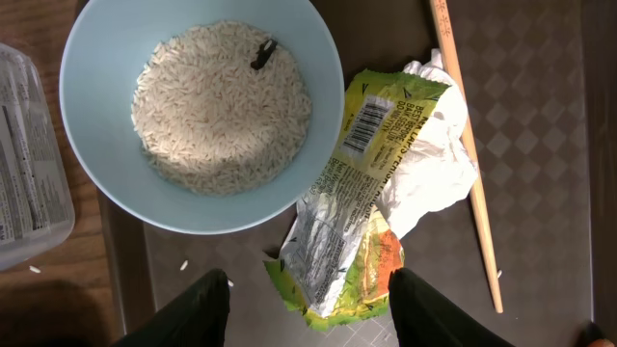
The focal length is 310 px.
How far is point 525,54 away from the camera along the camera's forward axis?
0.187 meters

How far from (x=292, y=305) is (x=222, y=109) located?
0.366 ft

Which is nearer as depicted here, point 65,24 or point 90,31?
point 90,31

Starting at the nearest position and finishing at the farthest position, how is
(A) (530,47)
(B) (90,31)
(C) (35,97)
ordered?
1. (B) (90,31)
2. (C) (35,97)
3. (A) (530,47)

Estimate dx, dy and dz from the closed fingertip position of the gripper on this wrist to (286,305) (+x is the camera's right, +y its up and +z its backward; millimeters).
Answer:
(-12, -40, -80)

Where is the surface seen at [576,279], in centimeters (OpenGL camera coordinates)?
(17.1, -6.8, -19.9)

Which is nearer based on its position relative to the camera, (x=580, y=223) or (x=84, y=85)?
(x=84, y=85)

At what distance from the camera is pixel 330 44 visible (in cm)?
13.5

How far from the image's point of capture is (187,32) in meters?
0.167

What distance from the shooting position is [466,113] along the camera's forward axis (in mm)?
168

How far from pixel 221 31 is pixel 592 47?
217 millimetres

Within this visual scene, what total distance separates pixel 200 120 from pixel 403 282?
0.424 feet

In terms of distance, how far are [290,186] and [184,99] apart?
7.3 cm

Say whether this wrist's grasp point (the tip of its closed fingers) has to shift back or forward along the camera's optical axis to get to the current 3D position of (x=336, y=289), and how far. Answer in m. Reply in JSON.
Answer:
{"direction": "forward", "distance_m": 0.059}

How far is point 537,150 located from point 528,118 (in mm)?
21

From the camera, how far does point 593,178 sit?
0.636 feet

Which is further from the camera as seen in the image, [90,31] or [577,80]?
[577,80]

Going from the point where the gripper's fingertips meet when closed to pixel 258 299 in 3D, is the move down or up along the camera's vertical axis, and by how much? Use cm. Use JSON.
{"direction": "down", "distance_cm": 4.3}

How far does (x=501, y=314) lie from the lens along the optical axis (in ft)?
0.651

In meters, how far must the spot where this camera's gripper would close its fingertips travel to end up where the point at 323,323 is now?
0.077

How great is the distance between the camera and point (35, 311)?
18.6cm

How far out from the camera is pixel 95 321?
188 millimetres

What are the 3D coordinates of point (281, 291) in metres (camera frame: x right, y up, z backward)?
(-0.016, -0.067, -0.178)

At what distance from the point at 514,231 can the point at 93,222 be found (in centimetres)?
25.6

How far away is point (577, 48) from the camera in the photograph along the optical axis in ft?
0.614

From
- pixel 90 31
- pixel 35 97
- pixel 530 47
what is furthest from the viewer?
pixel 530 47

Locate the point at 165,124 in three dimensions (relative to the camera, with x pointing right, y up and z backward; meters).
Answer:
(-0.077, 0.026, -0.165)
